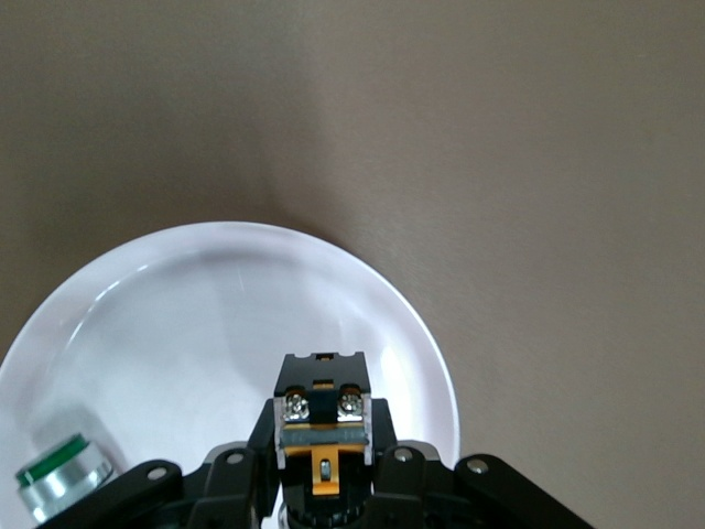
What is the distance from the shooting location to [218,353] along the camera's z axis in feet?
0.59

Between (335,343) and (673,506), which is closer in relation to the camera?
(335,343)

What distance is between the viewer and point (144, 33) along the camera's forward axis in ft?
0.56

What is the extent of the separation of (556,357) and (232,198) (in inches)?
6.56

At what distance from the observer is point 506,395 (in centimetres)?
20.2

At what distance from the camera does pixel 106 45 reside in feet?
0.56

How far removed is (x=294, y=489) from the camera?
12.5 centimetres

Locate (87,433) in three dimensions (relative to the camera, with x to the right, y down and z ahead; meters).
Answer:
(-0.110, 0.069, 0.173)

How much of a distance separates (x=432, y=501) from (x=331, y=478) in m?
0.03

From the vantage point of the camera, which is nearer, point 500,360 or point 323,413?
point 323,413

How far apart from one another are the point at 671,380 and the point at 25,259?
301mm

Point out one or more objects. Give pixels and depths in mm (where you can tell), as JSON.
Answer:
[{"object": "green ring", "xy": [61, 476]}, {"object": "orange switch", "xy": [322, 413], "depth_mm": 121}, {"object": "plate", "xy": [219, 320], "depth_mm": 179}]

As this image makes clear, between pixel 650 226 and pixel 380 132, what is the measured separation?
0.453ft

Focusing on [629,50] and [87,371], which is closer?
[87,371]

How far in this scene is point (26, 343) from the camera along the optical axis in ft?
0.52

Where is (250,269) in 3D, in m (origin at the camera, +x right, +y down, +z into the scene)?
(-0.043, 0.001, 0.177)

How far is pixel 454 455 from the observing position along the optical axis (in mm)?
178

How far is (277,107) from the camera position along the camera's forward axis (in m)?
0.18
